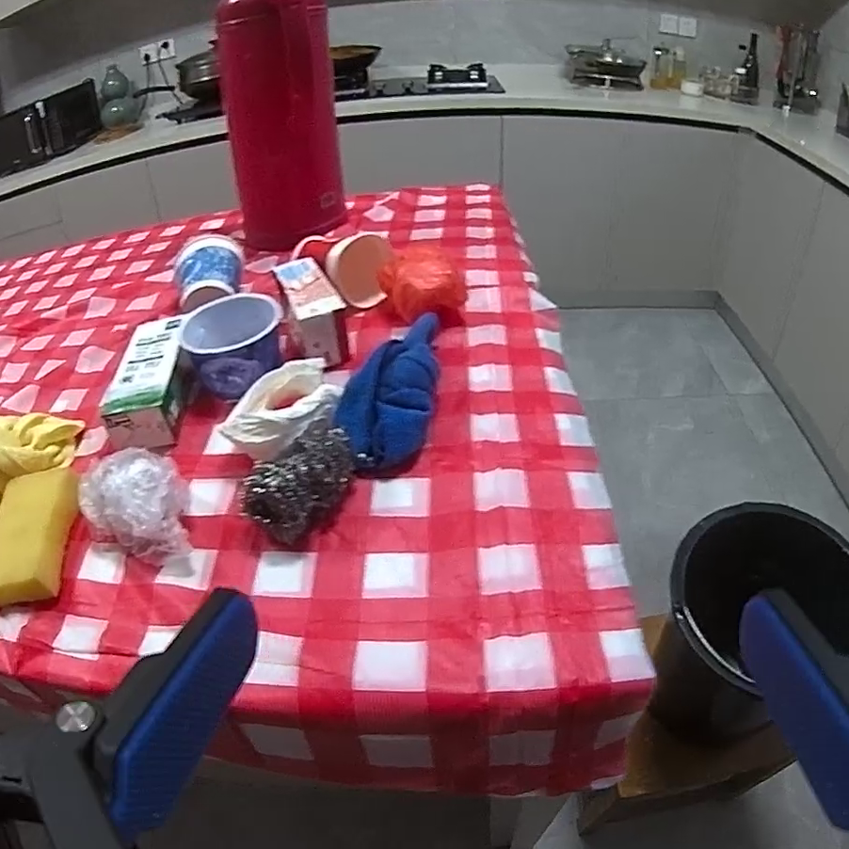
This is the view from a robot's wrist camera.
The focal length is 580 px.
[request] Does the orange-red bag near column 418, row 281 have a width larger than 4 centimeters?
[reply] yes
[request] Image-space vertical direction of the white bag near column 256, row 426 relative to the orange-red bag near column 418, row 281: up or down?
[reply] down
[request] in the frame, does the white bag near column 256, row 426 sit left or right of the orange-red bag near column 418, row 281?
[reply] left
